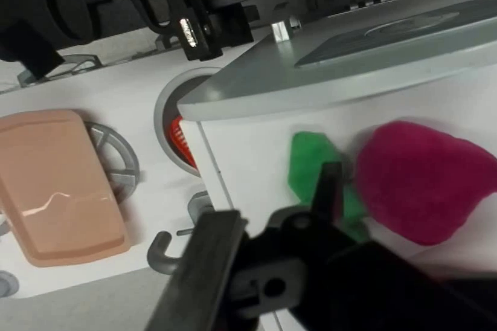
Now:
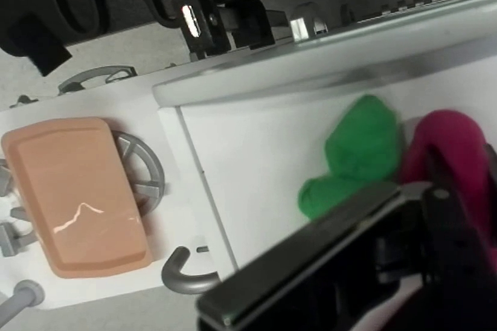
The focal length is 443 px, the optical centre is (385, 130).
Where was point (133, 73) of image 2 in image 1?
[98, 62]
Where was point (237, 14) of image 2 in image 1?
[220, 18]
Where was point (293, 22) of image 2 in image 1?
[274, 25]
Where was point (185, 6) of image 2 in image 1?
[183, 20]
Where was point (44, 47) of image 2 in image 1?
[34, 51]
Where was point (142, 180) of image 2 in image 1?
[116, 169]
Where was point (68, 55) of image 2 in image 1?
[61, 59]
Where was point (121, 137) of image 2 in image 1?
[94, 128]
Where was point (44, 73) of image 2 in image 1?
[37, 77]
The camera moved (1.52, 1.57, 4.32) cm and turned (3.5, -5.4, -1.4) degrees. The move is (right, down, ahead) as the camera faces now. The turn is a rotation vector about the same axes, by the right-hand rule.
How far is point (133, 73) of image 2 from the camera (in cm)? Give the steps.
Match in image 1: (98, 62)
Lens distortion: small
With the camera's turn undone = (98, 62) rotated by (-3.5, 5.4, 1.4) degrees = (157, 86)
Parallax in x = 157 - 133 = 24 px
Pixels from centre = 157 - 385 = -228 px
Depth = (focal length * move right - pixels from centre * move ahead) / parallax = (443 * 1.52 - (-228) * 4.32) / 24 = (673.36 - (-984.96)) / 24 = 1658.32 / 24 = 69.1 cm
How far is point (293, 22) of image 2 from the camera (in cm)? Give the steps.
Match in image 1: (274, 25)
Lens distortion: small
With the camera's turn undone = (274, 25) rotated by (-3.5, 5.4, 1.4) degrees = (321, 53)
Parallax in y = 53 - 22 = 31 px
Pixels from centre = 53 - 130 = -77 px
Depth = (focal length * move down - pixels from centre * move ahead) / parallax = (443 * 1.57 - (-77) * 4.32) / 31 = (695.51 - (-332.64)) / 31 = 1028.15 / 31 = 33.2 cm
